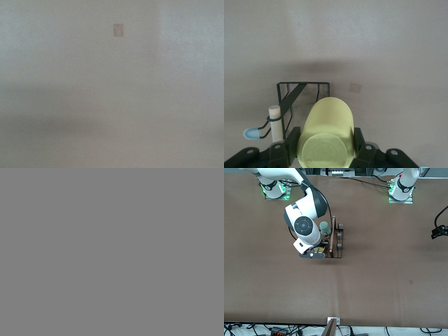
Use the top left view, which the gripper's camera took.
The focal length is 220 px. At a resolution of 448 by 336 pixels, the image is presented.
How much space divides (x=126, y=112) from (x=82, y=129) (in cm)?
12.4

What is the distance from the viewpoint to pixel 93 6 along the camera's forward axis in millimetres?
523

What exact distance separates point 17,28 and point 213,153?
0.584m

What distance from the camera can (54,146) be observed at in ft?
1.861

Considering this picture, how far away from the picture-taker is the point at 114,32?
1.727ft

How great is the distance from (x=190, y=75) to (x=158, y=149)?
0.207 m

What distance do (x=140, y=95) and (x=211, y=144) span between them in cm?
22.8

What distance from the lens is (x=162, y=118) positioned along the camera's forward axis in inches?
21.37

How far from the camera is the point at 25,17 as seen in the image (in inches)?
21.05

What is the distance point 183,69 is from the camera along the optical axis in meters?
0.526

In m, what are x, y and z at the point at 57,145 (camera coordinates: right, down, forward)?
(-0.142, 0.162, 0.567)

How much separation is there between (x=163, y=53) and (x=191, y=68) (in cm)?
7.8

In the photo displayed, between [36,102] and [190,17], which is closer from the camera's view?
[190,17]

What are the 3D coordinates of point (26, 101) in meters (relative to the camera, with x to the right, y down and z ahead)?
(-0.215, 0.045, 0.558)

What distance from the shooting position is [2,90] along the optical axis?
55.9 centimetres

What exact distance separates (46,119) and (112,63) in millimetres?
222

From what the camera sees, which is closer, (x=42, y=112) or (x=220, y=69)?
(x=220, y=69)

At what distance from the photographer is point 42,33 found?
0.537m

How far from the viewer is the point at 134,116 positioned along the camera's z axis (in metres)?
0.546

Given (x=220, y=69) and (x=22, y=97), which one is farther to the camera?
(x=22, y=97)

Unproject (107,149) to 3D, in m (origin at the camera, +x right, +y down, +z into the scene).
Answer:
(-0.011, 0.172, 0.560)
